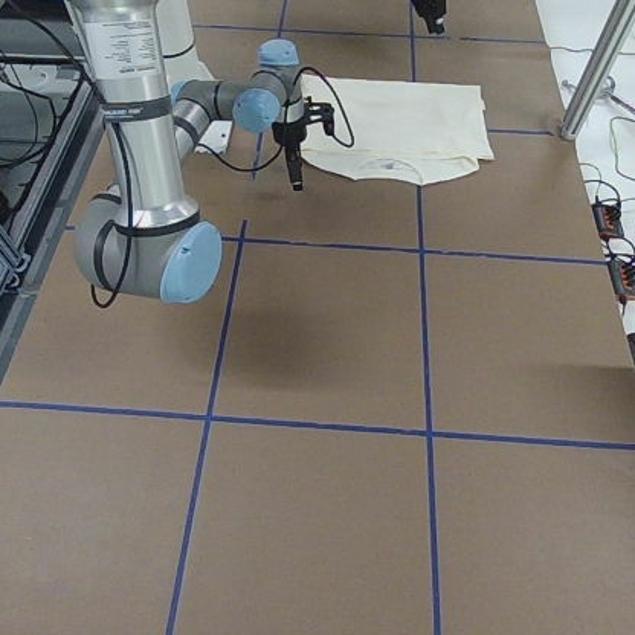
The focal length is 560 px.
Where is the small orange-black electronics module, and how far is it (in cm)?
(606, 217), 138.3 cm
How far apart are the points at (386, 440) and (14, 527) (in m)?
0.632
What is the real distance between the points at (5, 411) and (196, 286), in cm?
53.1
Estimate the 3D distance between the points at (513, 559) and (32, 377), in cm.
89.9
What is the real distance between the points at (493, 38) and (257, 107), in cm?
102.2
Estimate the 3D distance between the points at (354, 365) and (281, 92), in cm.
53.4
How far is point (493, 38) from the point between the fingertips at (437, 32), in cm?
33.8
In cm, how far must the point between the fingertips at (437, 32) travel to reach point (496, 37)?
35.0
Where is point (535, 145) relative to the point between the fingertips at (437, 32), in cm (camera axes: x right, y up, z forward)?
24.6, -29.4, -1.6
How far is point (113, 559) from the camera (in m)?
0.892
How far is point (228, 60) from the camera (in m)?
1.624
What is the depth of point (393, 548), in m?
0.903
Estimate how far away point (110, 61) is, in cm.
65.9
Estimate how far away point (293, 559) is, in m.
0.892
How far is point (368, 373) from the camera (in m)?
1.072
